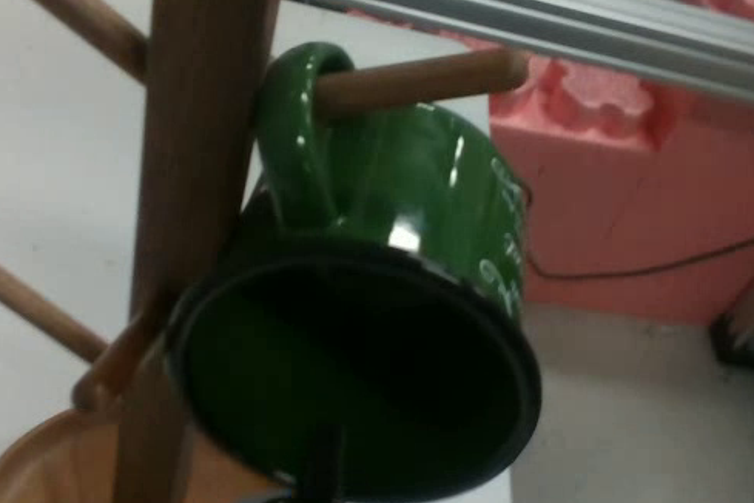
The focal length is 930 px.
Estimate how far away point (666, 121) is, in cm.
122.6
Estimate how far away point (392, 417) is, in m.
0.268
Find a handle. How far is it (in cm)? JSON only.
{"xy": [292, 141], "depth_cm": 19.5}
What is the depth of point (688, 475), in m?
1.353
